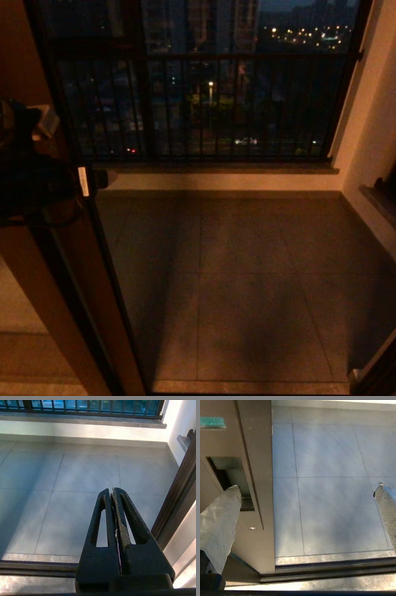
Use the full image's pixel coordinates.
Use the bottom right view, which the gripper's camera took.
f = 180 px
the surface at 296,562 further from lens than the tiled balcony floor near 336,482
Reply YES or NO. NO
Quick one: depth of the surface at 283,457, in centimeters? 144.6 cm
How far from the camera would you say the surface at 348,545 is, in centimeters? 121.0 cm
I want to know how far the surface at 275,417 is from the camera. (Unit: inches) 63.4 in
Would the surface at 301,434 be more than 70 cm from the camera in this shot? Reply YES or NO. YES
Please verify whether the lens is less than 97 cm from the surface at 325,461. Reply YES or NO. NO
